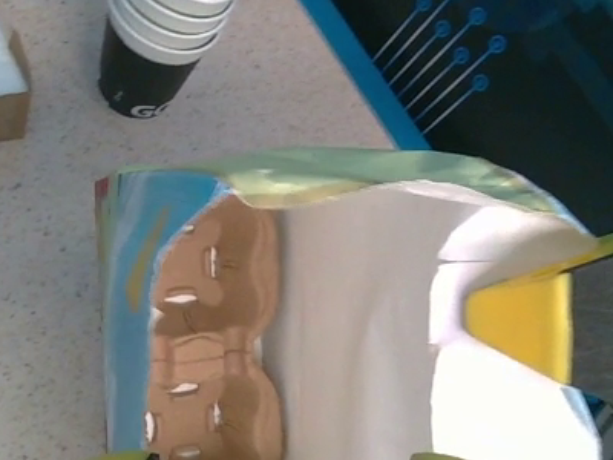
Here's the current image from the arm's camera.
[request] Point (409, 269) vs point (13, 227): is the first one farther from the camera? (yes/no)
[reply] No.
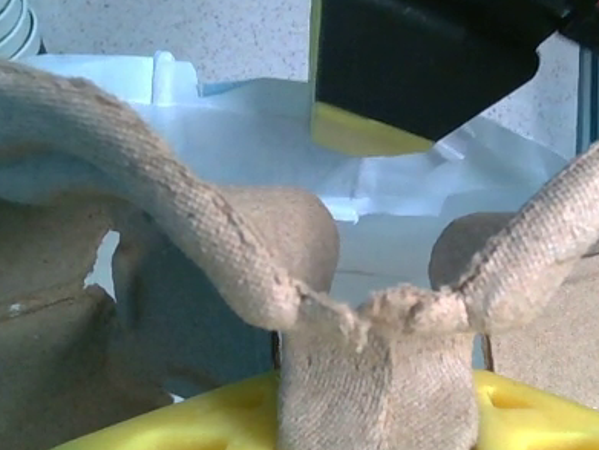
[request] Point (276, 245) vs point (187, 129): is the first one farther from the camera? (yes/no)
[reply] No.
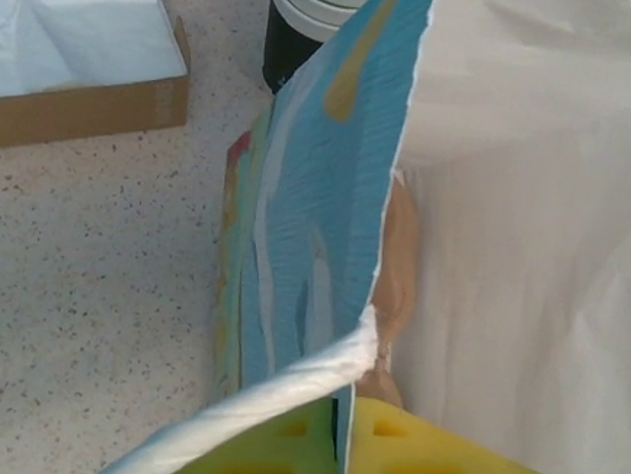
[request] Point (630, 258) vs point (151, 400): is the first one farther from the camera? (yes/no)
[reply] No.
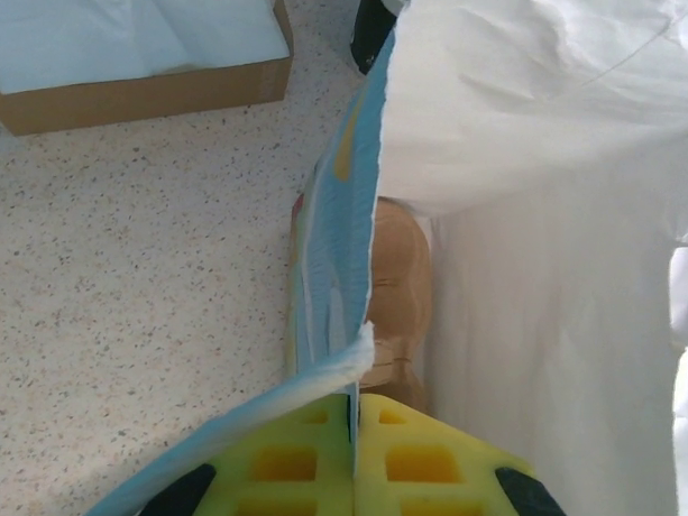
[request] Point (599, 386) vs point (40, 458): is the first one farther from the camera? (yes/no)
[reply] No.
